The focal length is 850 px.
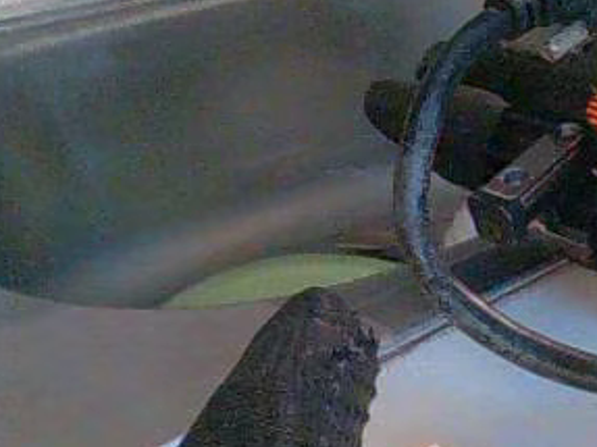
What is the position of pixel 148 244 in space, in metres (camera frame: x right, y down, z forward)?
(-0.097, 0.015, 0.580)

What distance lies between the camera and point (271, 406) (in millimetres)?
80

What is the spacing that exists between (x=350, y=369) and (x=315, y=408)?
14mm

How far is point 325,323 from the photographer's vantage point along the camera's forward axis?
9.8cm

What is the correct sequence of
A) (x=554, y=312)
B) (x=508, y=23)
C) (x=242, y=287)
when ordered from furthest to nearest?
(x=242, y=287) → (x=554, y=312) → (x=508, y=23)

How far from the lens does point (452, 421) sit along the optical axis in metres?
0.174

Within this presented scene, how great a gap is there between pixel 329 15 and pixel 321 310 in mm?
527

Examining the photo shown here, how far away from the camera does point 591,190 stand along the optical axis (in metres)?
0.188

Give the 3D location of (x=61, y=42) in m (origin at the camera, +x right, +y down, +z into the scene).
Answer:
(-0.134, -0.103, 0.517)

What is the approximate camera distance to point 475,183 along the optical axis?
8.73 inches

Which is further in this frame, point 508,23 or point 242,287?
point 242,287

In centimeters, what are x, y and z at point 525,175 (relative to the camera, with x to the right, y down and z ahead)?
(5.0, -1.1, 18.2)

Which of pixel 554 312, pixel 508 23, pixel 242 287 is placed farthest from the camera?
pixel 242 287

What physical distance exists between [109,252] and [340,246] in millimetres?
156

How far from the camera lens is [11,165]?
497mm

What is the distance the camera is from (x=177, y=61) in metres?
0.560

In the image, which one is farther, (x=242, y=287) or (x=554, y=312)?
(x=242, y=287)

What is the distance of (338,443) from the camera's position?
0.084m

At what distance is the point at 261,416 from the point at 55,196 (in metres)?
0.470

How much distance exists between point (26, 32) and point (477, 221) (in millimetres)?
400

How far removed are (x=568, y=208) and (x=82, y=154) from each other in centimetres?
39.5

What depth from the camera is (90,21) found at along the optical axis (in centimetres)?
53.3
